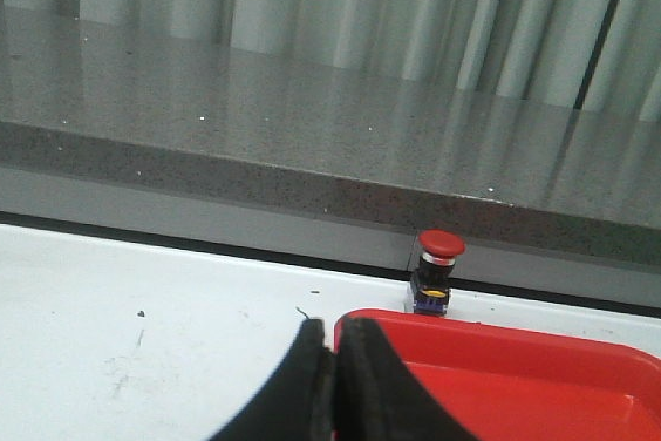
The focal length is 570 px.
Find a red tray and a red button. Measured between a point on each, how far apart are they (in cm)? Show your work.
Red tray: pixel (594, 418), depth: about 41.2 cm
Red button: pixel (441, 243), depth: about 46.9 cm
Gap in the image plane: about 15.8 cm
Depth gap = 46.9 - 41.2 = 5.7 cm
Distance = sqrt(gap in the image plane^2 + depth gap^2) = sqrt(15.8^2 + 5.7^2) = 16.8 cm
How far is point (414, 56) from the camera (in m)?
1.122
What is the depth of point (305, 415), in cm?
8.0
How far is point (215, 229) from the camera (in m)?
0.540
